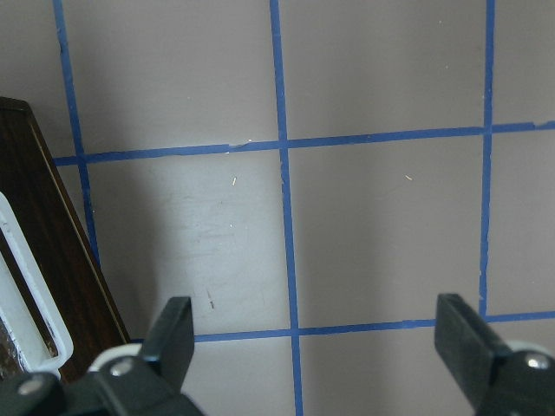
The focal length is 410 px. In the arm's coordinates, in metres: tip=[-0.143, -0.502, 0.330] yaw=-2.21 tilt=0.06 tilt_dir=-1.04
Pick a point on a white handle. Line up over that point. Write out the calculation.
White handle: at (33, 355)
Where the gripper would land: (294, 197)
Error right in the image ~ -0.220 m
Error up in the image ~ -0.108 m
Image right, in the arm's axes = (cos(yaw), sin(yaw)) = (cos(-2.21), sin(-2.21)) = (-0.597, -0.803)
Image up, in the arm's axes = (-sin(yaw), cos(yaw)) = (0.803, -0.597)
Move = error right * image right + error up * image up = -0.220 * (-0.597, -0.803) + (-0.108) * (0.803, -0.597) = (0.045, 0.241) m
New position = tip + move = (-0.143, -0.502) + (0.045, 0.241) = (-0.098, -0.261) m
Length of the move = sqrt(0.045**2 + 0.241**2) = 0.245 m
Lined up before the move (within 0.02 m)? 0.245 >= 0.02, so no
